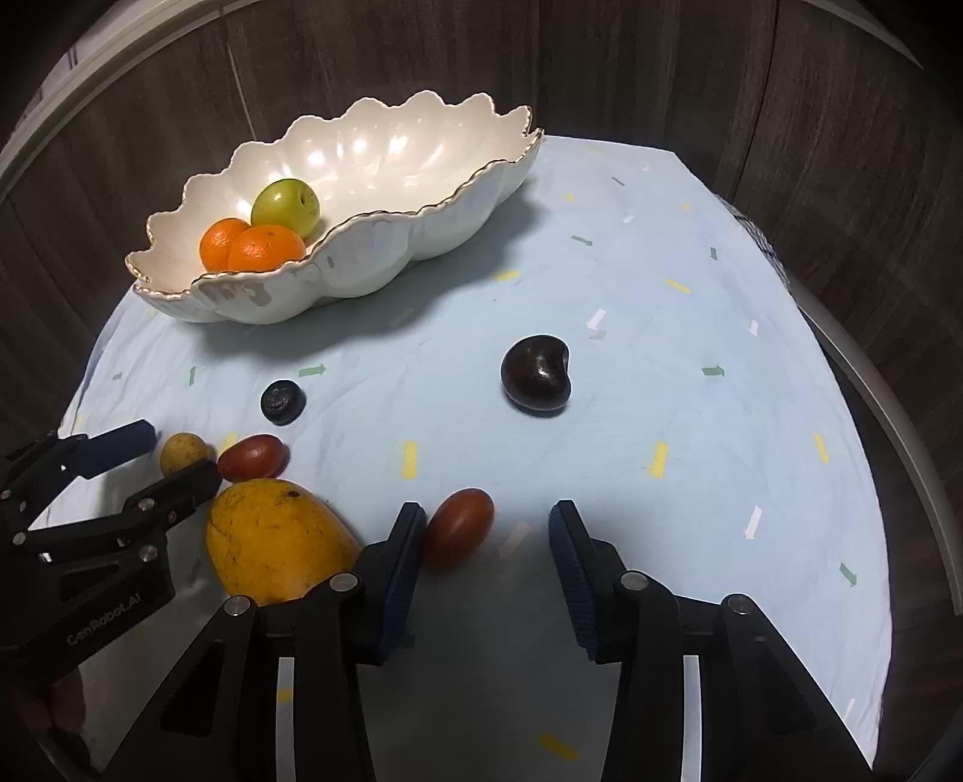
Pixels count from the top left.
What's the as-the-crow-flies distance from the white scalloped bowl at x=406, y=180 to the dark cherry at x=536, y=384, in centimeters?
about 22.9 centimetres
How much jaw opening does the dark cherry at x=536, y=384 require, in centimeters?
about 2.6 centimetres
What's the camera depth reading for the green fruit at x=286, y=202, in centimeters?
about 17.8 centimetres
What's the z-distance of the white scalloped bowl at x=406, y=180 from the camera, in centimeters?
about 25.3 centimetres
